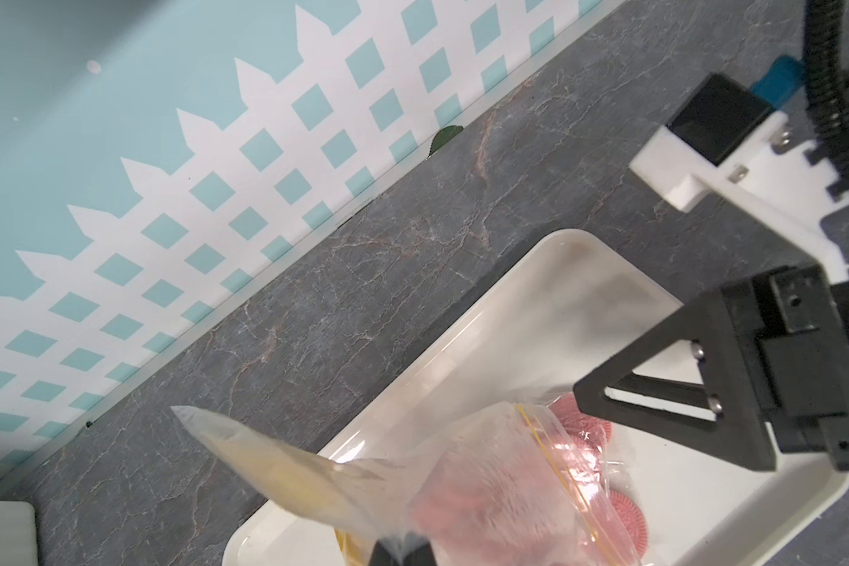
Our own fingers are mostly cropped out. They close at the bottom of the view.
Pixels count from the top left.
<question>Would you say the white tray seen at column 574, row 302 is left or right of the gripper? Reply in plain English.</question>
<answer>From what I can see, right.</answer>
<question>Guess how far the white tray is from the lens. Reply in plain English.</question>
<answer>Close to 32.3 cm.</answer>
